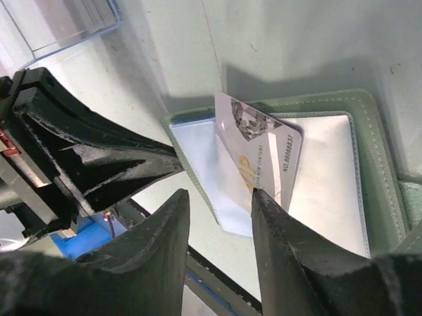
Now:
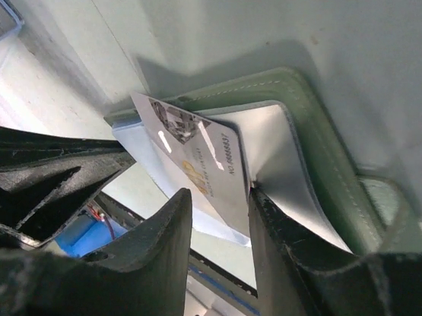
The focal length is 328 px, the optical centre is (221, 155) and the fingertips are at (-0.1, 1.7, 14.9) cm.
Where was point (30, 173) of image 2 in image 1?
[108, 154]
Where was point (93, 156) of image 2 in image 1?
[158, 155]
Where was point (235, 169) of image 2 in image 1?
[289, 166]
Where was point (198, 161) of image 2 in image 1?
[256, 157]
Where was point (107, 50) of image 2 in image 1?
[199, 55]
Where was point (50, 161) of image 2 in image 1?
[128, 149]
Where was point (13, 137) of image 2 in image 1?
[104, 123]
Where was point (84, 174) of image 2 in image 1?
[145, 167]
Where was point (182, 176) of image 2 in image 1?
[233, 170]
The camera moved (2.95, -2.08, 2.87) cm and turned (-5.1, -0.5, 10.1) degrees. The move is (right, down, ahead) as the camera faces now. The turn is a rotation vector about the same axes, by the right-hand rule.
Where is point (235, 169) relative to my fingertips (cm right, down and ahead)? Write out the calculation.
Match in image 1: (289, 166)
Lens distortion: small
Without the rotation = (289, 166) rotated by (5.1, 0.5, -10.1) degrees = (290, 125)
Parallax in x = 290 - 235 = 55 px
Pixels from centre = 290 - 221 = 69 px
Depth = (focal length * move right - pixels from centre * move ahead) / parallax = (328 * 2.95 - 69 * 2.87) / 55 = (967.6 - 198.03) / 55 = 769.57 / 55 = 14.0 cm
Right of the camera = (x - centre x) * depth / focal length = (235 - 221) * 14.0 / 328 = 0.6 cm
Down from the camera = (y - centre y) * depth / focal length = (169 - 155) * 14.0 / 328 = 0.6 cm
From the fingertips = (right, down, depth) - fingertips = (0.6, 0.6, 14.0) - (-0.1, 1.7, 14.9) = (0.7, -1.1, -0.9) cm
If I closed now, would that point be between the fingertips? maybe
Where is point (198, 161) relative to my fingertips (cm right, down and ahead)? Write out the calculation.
Match in image 1: (256, 157)
Lens distortion: small
Without the rotation = (256, 157) rotated by (5.1, 0.5, -10.1) degrees = (256, 121)
Parallax in x = 256 - 198 = 58 px
Pixels from centre = 256 - 221 = 35 px
Depth = (focal length * move right - pixels from centre * move ahead) / parallax = (328 * 2.95 - 35 * 2.87) / 58 = (967.6 - 100.45) / 58 = 867.15 / 58 = 15.0 cm
Right of the camera = (x - centre x) * depth / focal length = (198 - 221) * 15.0 / 328 = -1.1 cm
Down from the camera = (y - centre y) * depth / focal length = (161 - 155) * 15.0 / 328 = 0.3 cm
From the fingertips = (right, down, depth) - fingertips = (-1.1, 0.3, 15.0) - (-0.1, 1.7, 14.9) = (-1.0, -1.4, 0.1) cm
If I closed now, would that point be between the fingertips? maybe
